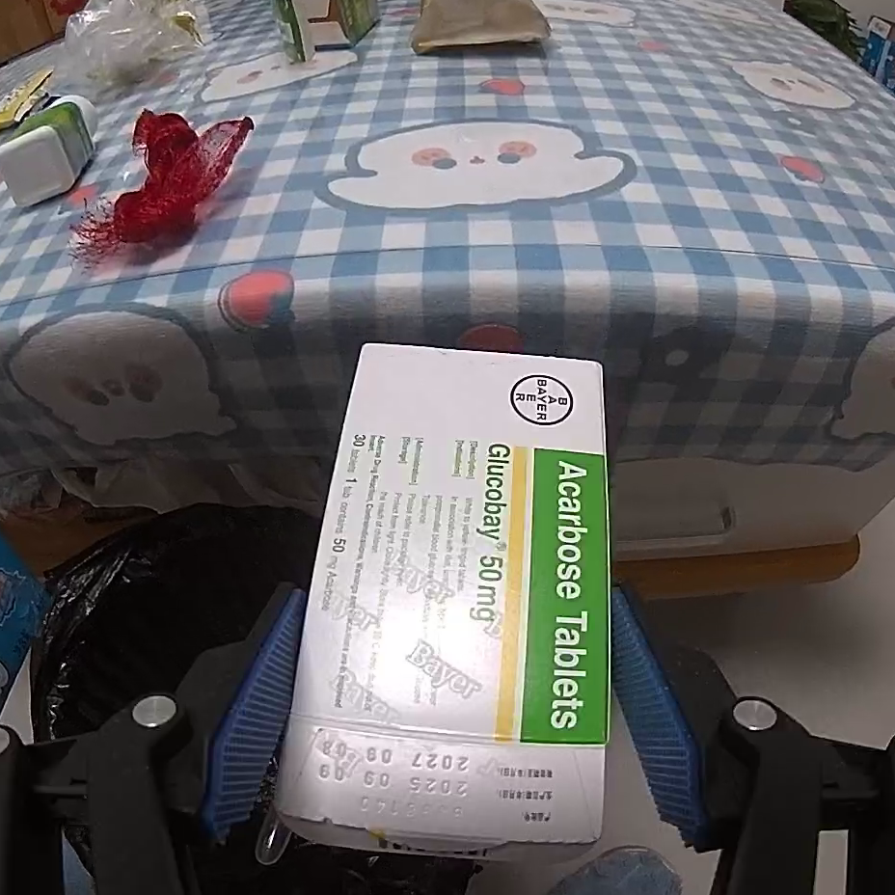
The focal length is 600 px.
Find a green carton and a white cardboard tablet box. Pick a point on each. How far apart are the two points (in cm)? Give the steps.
Green carton: pixel (331, 5), depth ≈ 29.1 cm
White cardboard tablet box: pixel (448, 706), depth ≈ 10.1 cm
Gap across the image ≈ 33.5 cm
Depth gap = 29.1 − 10.1 = 19.0 cm
Total distance = √(gap across the image² + depth gap²) = √(33.5² + 19.0²) = 38.5 cm
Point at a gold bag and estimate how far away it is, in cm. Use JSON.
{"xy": [471, 1], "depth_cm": 26.9}
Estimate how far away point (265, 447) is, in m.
0.25
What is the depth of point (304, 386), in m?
0.21
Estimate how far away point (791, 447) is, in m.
0.24
